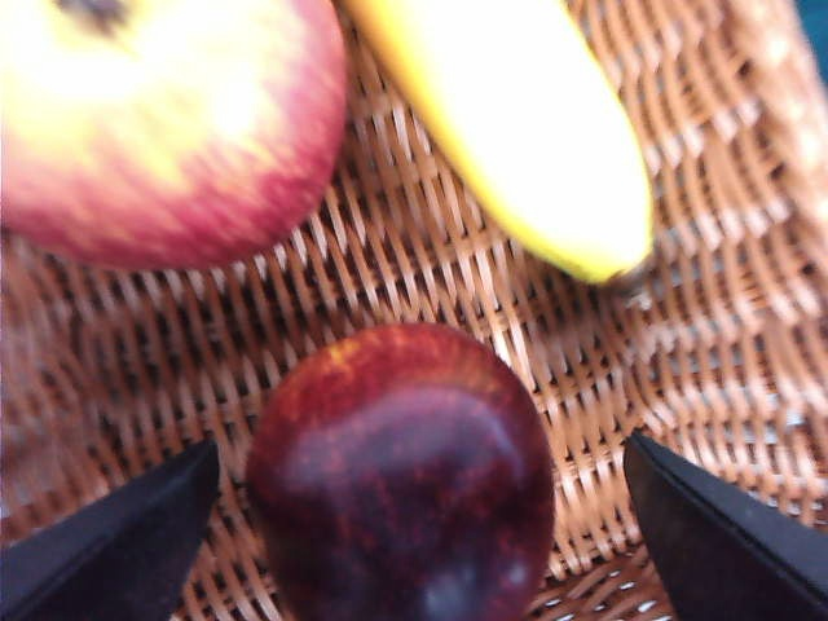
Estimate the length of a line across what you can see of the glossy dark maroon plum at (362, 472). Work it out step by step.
True span ≈ 5.5 cm
Opposite edges: (246, 472), (553, 472)
Apparent span = 553 - 246 = 307 px
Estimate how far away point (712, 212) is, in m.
0.128
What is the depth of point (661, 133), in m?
0.132
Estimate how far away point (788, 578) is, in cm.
7.4
